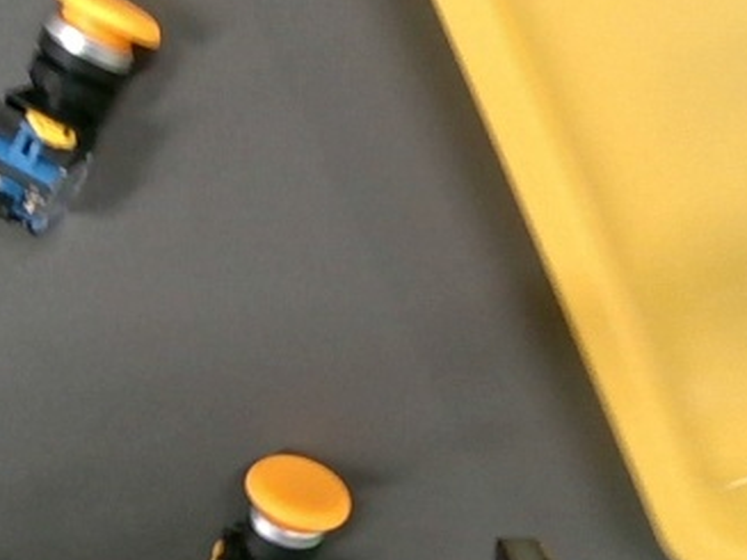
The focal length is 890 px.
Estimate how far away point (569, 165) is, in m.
0.302
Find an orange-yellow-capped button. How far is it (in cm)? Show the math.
Location: (298, 494)
Edges: (249, 470), (345, 518)
Span in the image = sqrt((345 - 249)**2 + (518 - 470)**2) = 107 px
Actual span ~ 3.9 cm
Distance = focal length * actual span / span in the image = 890 * 3.9 / 107 = 32.4 cm
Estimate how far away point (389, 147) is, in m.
0.307
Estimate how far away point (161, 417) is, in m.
0.337
